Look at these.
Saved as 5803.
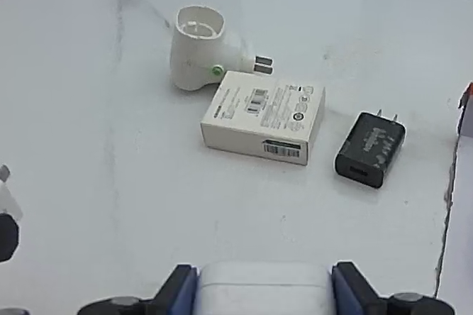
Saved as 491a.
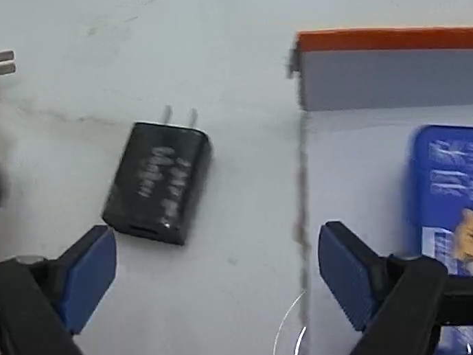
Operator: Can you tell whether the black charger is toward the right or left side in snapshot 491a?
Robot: left
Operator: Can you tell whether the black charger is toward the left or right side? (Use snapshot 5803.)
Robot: right
